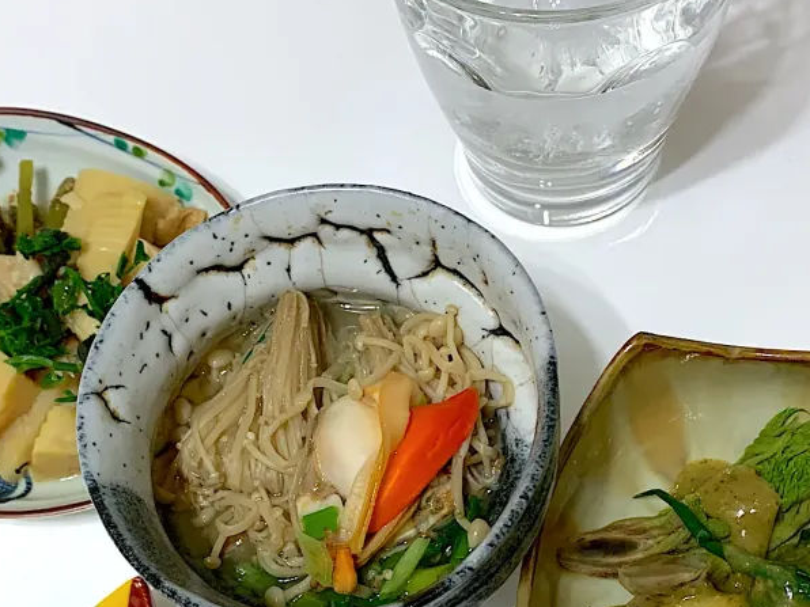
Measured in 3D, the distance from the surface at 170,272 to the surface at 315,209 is 0.039 m.
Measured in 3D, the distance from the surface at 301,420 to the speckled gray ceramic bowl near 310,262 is 0.040 m.
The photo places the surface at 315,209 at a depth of 0.315 m.
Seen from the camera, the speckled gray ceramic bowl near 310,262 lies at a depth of 0.328 m.
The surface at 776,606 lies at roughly 0.292 m from the camera.
